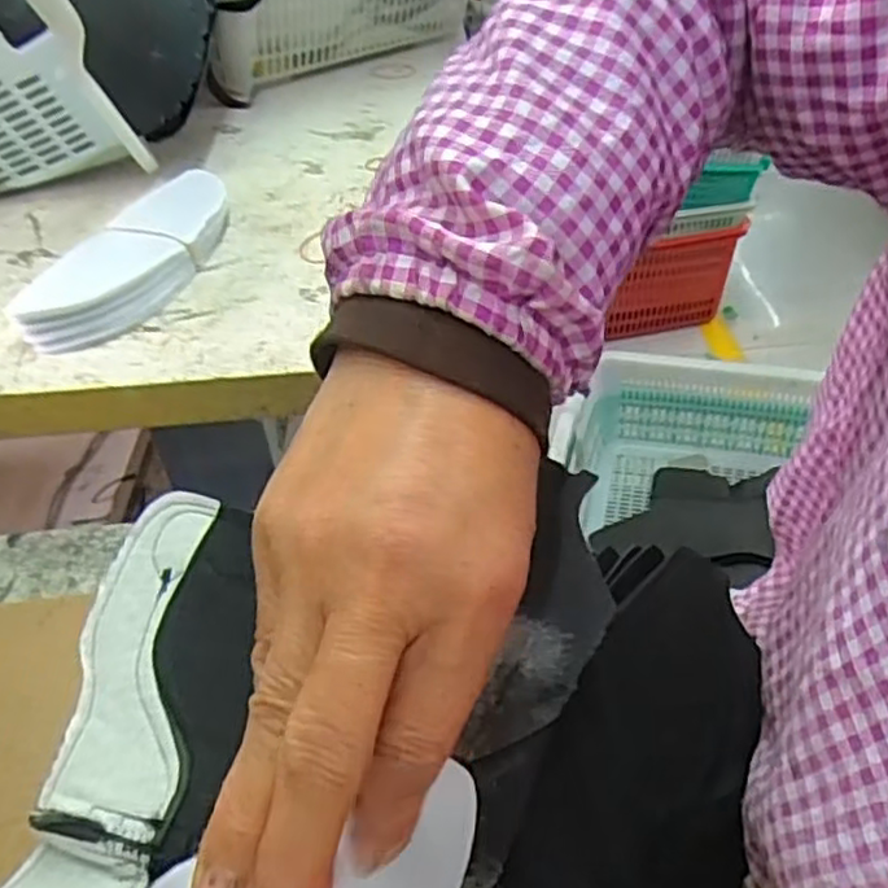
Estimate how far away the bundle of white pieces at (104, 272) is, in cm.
63.4
